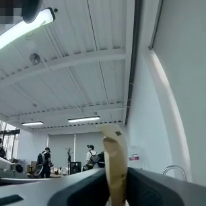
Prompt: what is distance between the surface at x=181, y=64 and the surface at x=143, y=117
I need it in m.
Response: roughly 1.05 meters

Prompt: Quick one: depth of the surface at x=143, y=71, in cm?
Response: Estimated at 137 centimeters.

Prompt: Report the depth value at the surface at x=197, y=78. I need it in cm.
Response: It's about 54 centimeters away.

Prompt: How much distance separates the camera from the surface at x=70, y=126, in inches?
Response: Roughly 180 inches.

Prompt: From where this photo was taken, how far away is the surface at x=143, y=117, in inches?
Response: 62 inches, roughly.

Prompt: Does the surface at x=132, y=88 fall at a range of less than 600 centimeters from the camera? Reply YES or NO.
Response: YES

